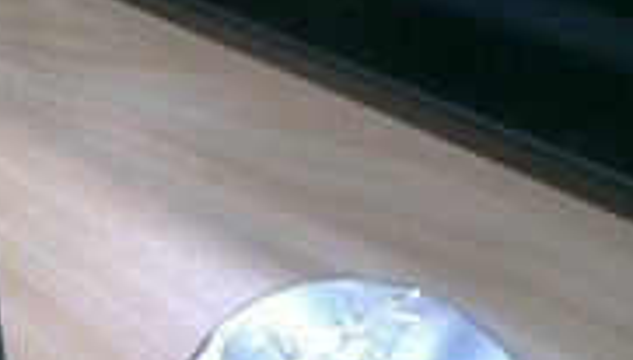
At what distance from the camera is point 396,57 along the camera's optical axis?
35.1 cm

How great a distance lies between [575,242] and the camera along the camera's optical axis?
0.291 metres

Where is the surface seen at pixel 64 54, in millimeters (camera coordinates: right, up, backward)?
(-128, 64, -381)

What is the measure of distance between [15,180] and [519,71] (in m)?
0.225

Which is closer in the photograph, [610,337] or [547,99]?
[610,337]

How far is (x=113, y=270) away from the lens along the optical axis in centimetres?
28.8

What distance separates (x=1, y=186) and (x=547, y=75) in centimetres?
24.2

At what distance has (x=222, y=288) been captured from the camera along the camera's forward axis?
0.283m

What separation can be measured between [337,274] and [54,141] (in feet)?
0.480

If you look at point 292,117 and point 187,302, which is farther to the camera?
point 292,117

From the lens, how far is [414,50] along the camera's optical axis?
35.5 centimetres

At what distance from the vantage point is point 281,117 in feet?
1.145

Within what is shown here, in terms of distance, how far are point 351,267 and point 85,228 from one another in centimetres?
10.8

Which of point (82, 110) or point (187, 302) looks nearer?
point (187, 302)

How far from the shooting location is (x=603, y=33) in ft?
1.195

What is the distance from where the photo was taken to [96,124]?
34.5 centimetres

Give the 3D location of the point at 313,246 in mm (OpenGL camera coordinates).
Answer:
(-2, -26, -295)

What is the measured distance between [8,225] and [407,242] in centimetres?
16.1

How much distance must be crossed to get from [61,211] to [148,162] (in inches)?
1.71

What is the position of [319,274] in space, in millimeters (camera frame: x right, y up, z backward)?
(1, -36, -286)

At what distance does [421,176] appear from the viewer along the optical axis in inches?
12.61
